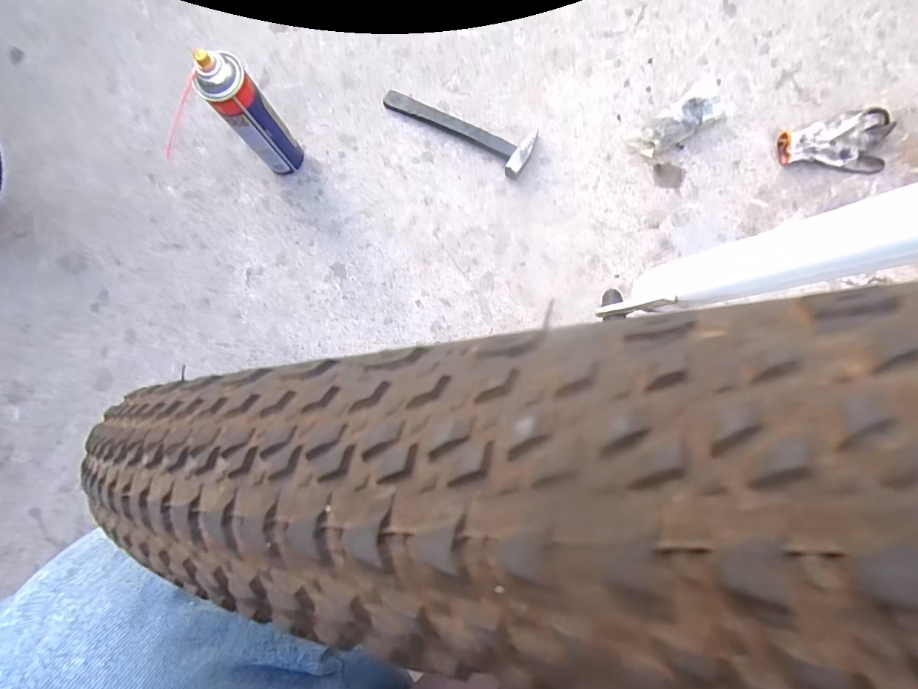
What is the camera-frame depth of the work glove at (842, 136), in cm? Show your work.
Edges: (776, 149), (884, 161)
True size across the view ≈ 17.1 cm
Size in pixels = √((884 − 776)² + (161 − 149)²) = 109 px
Focal length ≈ 430 px
Distance from the camera = focal length × true size / size in pixels = 430 × 17.1 / 109 = 67.5 cm
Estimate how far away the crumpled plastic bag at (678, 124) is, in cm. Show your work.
Edges: (631, 146), (720, 87)
True size across the view ≈ 17.3 cm
Size in pixels = √((720 − 631)² + (146 − 87)²) = 107 px
Distance from the camera = focal length × true size / size in pixels = 430 × 17.3 / 107 = 69.5 cm
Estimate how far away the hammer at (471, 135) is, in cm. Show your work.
Edges: (384, 106), (533, 148)
True size across the view ≈ 25.7 cm
Size in pixels = √((533 − 384)² + (148 − 106)²) = 155 px
Distance from the camera = focal length × true size / size in pixels = 430 × 25.7 / 155 = 71.3 cm
